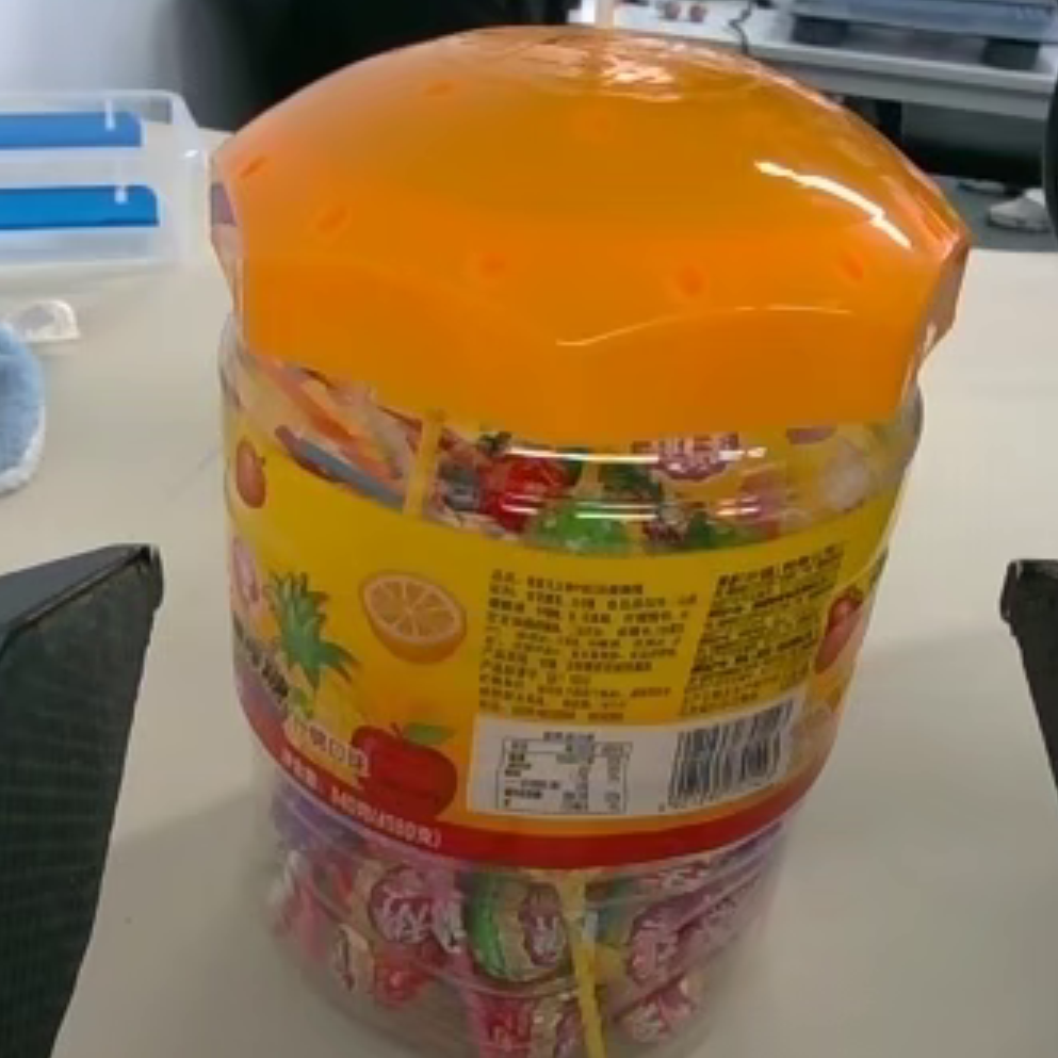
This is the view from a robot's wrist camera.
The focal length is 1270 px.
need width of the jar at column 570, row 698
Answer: 10.9 centimeters
